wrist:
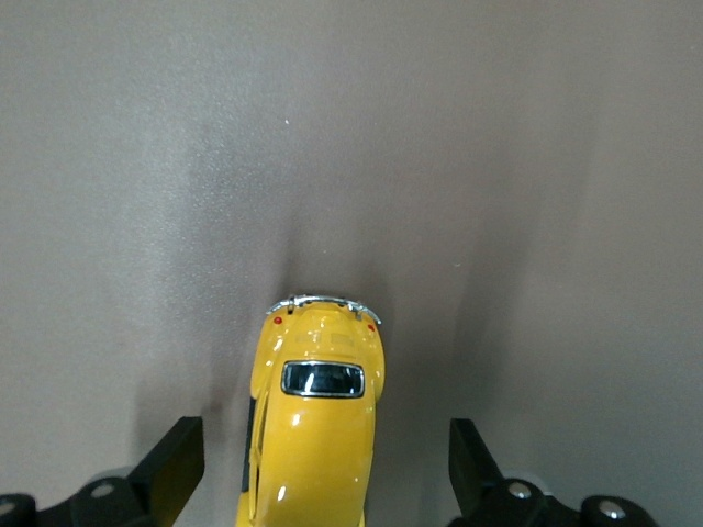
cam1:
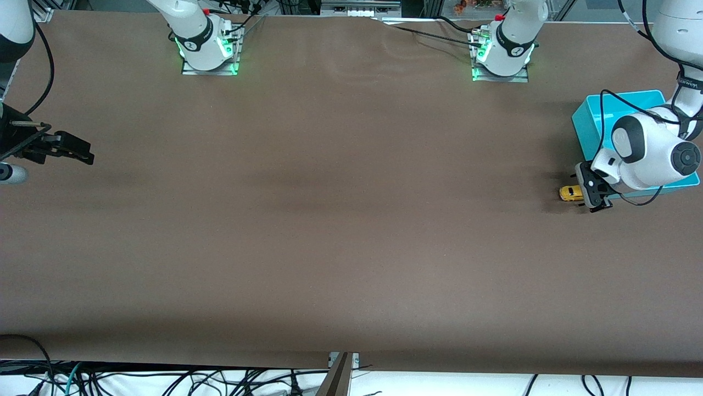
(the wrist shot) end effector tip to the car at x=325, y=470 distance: 36 millimetres
